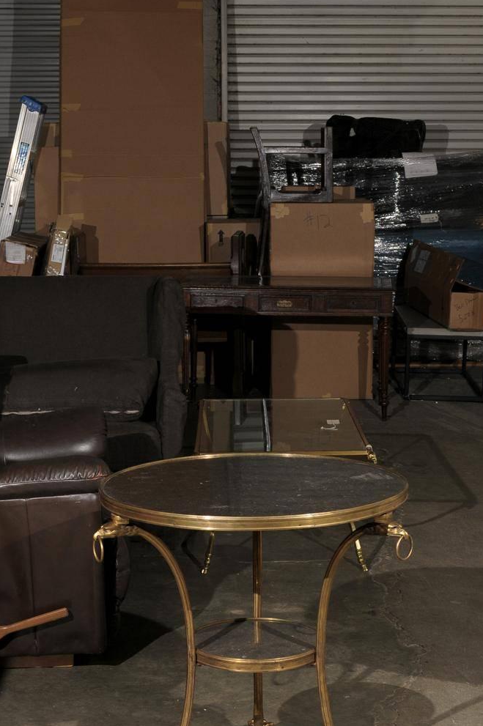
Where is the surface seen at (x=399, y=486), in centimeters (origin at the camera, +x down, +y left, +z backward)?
(27, -34, -258)

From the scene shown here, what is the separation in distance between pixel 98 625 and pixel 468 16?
6987 mm

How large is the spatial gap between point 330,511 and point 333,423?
219 cm

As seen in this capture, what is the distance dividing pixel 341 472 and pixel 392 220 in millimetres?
5659

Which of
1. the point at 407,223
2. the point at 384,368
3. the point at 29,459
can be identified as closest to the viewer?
the point at 29,459

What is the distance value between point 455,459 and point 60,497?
3.03m

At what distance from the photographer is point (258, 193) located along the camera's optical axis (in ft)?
29.3

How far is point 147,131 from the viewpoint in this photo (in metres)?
7.37

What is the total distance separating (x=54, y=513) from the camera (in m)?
3.04

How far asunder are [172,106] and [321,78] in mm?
1956

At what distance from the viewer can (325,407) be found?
486 centimetres

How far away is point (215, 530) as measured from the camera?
2323 mm

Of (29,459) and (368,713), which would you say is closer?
(368,713)

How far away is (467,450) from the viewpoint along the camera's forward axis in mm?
5855

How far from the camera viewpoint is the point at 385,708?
2977 millimetres

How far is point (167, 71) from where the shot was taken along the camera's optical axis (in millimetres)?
7410

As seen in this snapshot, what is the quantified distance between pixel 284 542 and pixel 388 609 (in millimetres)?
835

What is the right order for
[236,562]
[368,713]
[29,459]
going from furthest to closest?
[236,562], [29,459], [368,713]

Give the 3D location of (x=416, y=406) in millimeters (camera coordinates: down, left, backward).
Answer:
(256, -1020, -6934)

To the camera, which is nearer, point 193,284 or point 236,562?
point 236,562

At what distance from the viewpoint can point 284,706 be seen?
9.84ft

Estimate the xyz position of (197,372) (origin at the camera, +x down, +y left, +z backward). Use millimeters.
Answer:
(63, 286, -7793)

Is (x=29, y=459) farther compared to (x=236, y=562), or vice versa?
(x=236, y=562)
